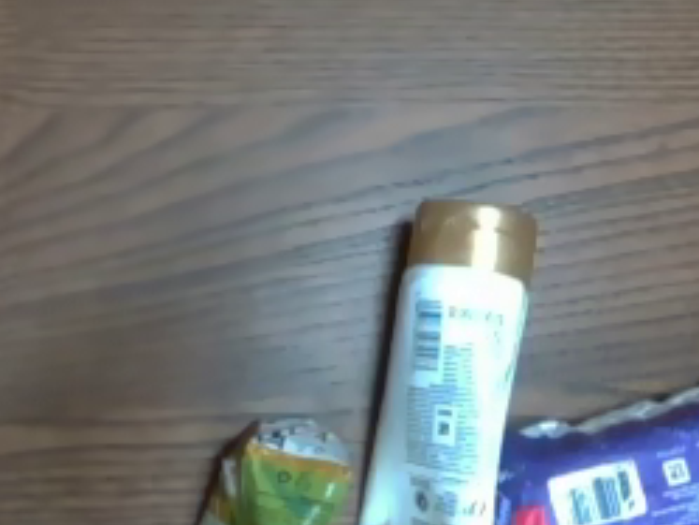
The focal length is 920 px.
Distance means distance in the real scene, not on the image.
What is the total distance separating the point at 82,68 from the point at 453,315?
7.18 inches

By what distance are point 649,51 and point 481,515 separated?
0.722 ft

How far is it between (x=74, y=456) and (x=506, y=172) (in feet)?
0.687

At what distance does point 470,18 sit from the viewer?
0.395 metres

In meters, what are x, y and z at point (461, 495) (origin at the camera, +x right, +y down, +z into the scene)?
(0.039, 0.081, 0.314)

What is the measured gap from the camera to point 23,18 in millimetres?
376

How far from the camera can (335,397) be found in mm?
368

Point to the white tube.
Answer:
(433, 456)

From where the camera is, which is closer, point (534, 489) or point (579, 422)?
point (534, 489)

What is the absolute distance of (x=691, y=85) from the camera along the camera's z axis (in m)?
0.402

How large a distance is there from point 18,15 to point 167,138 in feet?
0.259

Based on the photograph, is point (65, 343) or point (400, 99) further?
point (400, 99)

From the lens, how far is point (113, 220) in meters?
0.369

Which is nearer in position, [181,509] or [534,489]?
[534,489]

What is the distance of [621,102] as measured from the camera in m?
0.398

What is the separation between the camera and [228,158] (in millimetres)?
377

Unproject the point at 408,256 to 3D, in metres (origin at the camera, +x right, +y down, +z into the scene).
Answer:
(0.023, -0.002, 0.350)

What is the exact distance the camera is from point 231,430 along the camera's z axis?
1.190 ft
